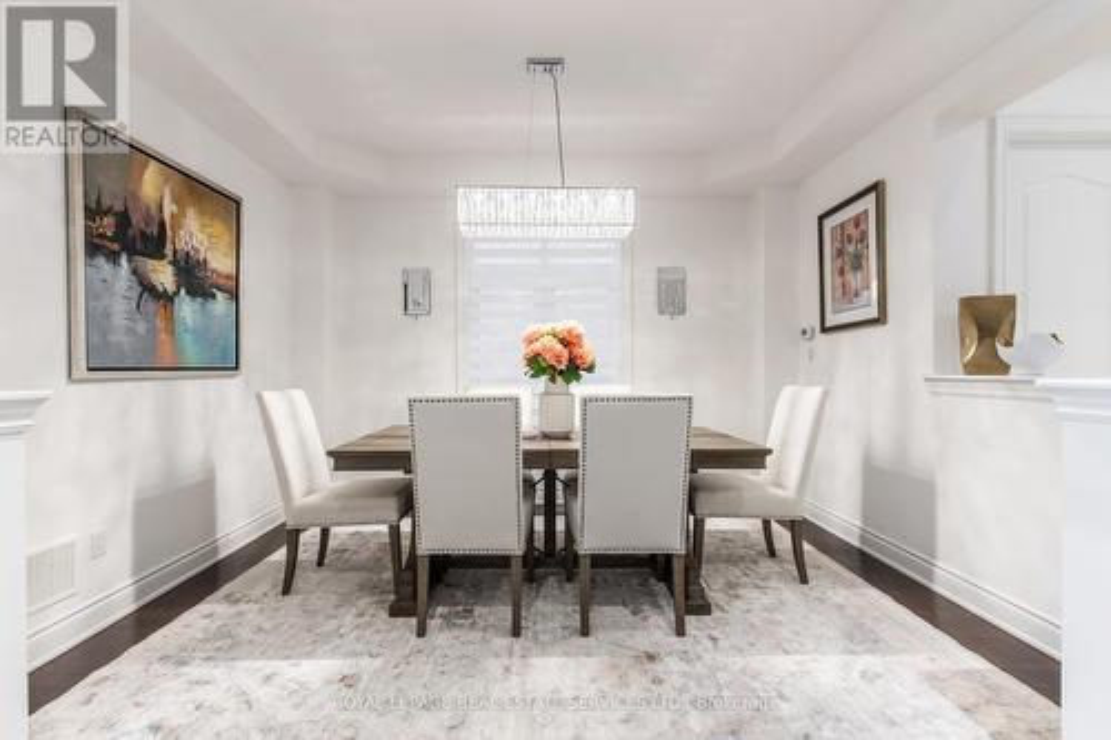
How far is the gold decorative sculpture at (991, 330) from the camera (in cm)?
277.0
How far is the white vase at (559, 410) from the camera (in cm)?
310.7
